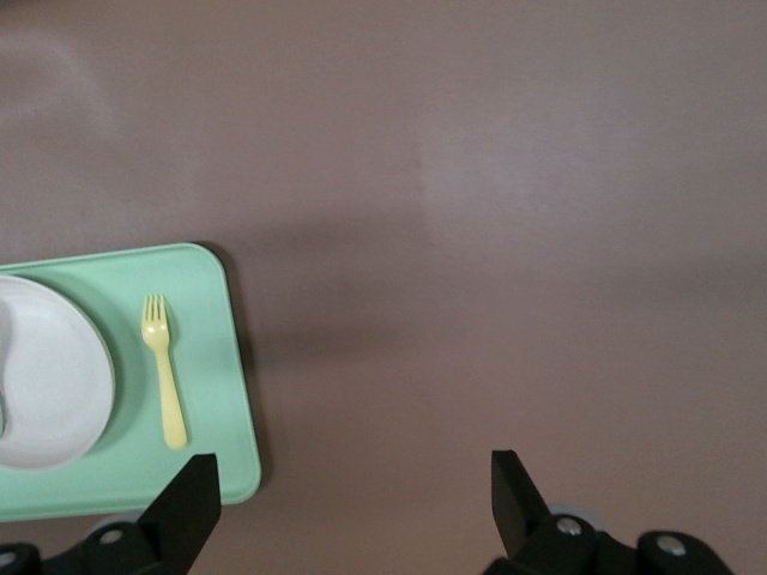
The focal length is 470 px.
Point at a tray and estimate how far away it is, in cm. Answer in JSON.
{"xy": [132, 464], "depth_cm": 47.3}
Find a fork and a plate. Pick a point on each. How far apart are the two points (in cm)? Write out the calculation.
Fork: at (156, 332), depth ≈ 44.0 cm
Plate: at (56, 374), depth ≈ 45.8 cm
Difference in the image plane ≈ 11.7 cm
Depth difference = 45.8 − 44.0 = 1.8 cm
Total distance = √(difference in the image plane² + depth difference²) = √(11.7² + 1.8²) = 11.8 cm
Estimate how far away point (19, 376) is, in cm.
45.8
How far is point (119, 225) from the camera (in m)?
0.434
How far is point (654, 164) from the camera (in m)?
0.398
